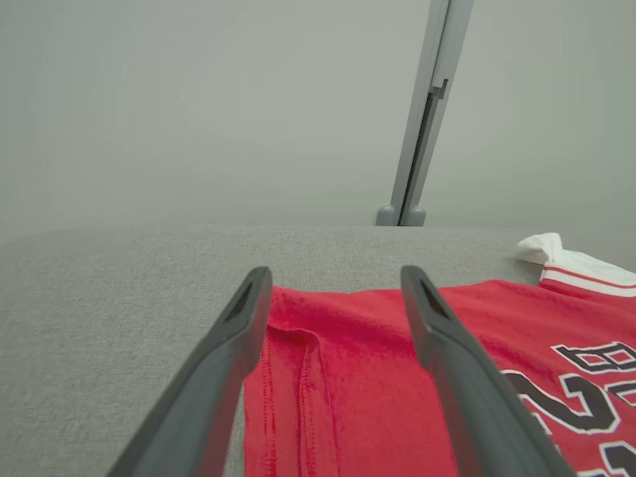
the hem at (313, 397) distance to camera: 0.193 metres
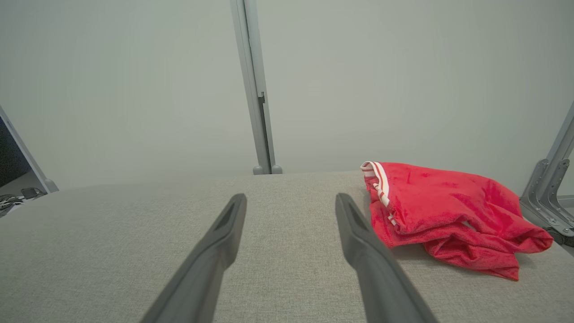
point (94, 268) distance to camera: 0.295 metres
